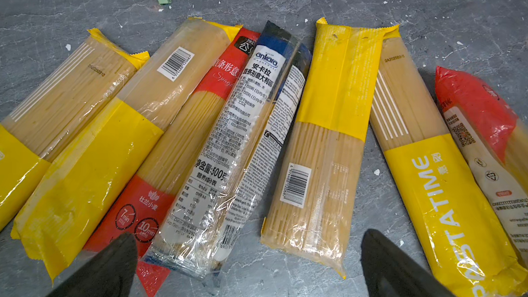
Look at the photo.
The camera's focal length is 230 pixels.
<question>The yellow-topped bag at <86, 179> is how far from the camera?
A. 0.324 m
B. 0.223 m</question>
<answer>B.</answer>
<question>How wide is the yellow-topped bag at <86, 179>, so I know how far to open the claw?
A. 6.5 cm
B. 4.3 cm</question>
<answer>A.</answer>
